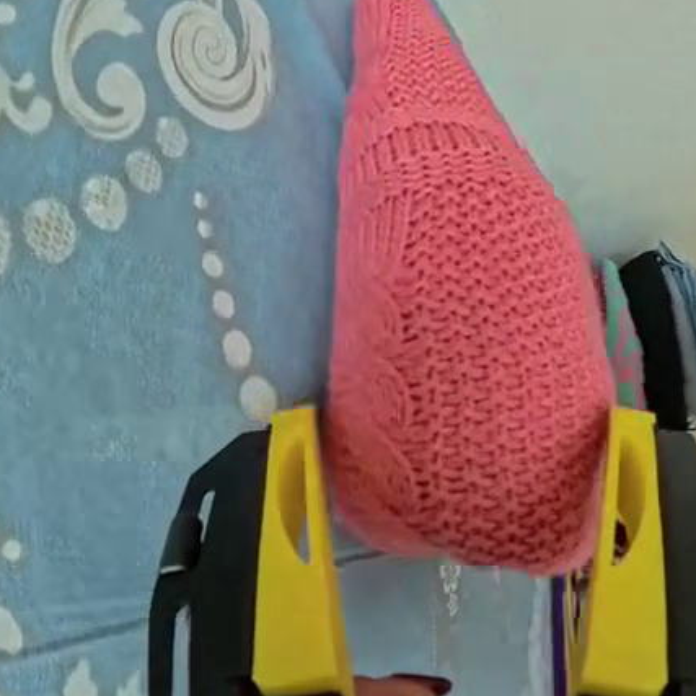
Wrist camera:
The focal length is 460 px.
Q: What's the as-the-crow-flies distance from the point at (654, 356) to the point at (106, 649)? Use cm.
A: 104.4 cm
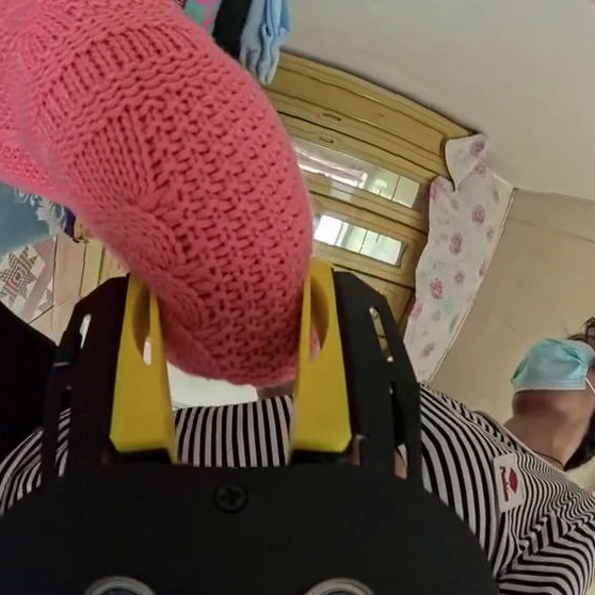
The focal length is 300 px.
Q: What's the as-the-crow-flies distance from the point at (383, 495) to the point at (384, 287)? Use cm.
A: 149.6 cm
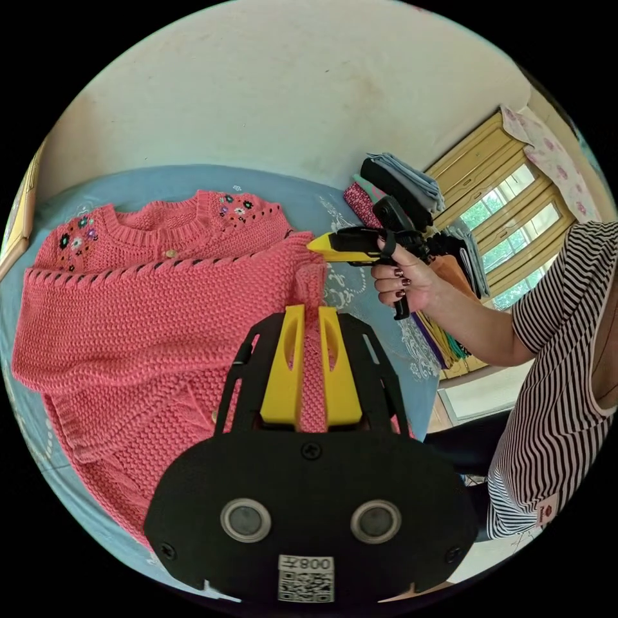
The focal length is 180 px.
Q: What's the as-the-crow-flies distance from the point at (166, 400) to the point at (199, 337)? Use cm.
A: 9.5 cm
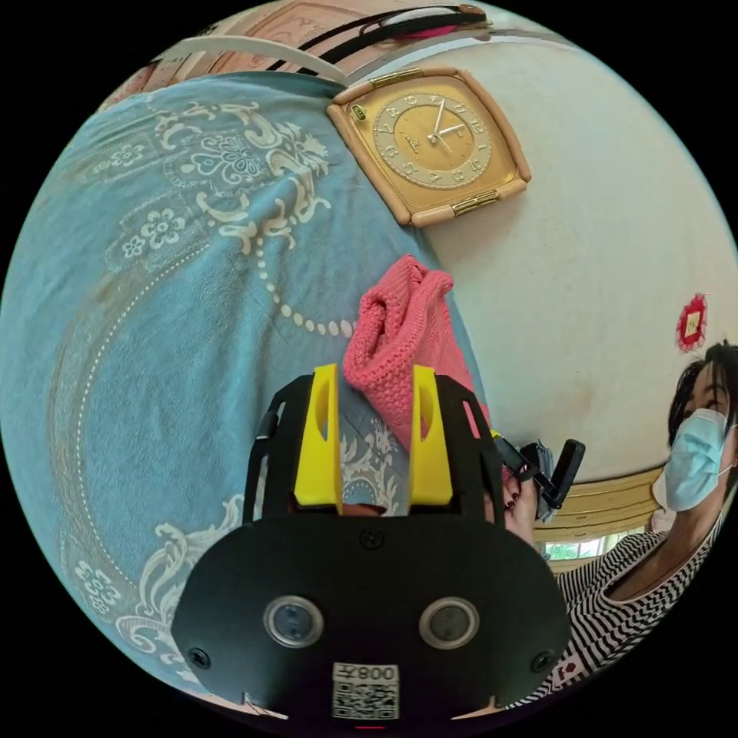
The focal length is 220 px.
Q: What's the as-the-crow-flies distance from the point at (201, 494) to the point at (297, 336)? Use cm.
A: 16.1 cm
